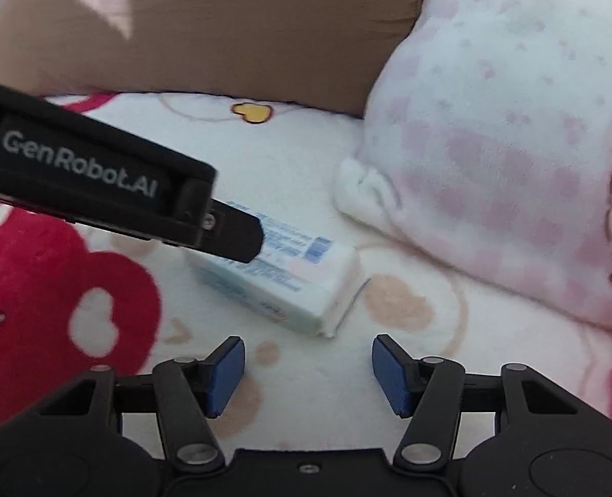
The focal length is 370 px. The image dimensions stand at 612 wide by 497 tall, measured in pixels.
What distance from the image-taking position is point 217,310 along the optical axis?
6.80 inches

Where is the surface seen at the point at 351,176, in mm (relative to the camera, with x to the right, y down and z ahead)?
(25, -40, 210)

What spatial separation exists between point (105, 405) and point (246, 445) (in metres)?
0.077

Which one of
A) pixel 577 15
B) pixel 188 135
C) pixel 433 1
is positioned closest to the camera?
pixel 577 15

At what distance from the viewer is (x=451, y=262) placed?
183 millimetres

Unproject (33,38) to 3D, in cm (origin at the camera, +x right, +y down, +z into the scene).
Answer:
(-32.8, -25.7, 31.9)

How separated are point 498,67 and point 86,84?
1.292ft

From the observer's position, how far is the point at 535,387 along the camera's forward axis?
0.077m

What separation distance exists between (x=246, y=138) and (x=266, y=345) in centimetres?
16.5

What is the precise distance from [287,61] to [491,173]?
0.186 meters

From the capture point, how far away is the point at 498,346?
0.154 m

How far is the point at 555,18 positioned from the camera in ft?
0.472

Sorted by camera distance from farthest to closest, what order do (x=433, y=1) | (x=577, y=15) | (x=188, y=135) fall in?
(x=188, y=135), (x=433, y=1), (x=577, y=15)

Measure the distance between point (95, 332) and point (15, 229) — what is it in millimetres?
127

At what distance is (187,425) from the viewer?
65 millimetres

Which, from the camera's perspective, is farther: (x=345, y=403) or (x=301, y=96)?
(x=301, y=96)

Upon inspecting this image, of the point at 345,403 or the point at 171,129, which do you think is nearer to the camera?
the point at 345,403

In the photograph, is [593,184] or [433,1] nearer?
[593,184]

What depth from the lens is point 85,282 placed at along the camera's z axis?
0.600ft

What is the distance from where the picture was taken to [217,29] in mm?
268

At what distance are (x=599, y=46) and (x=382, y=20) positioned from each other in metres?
0.147

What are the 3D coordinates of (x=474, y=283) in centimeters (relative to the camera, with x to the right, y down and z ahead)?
(8.5, 1.7, 17.9)

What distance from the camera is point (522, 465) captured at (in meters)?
0.048
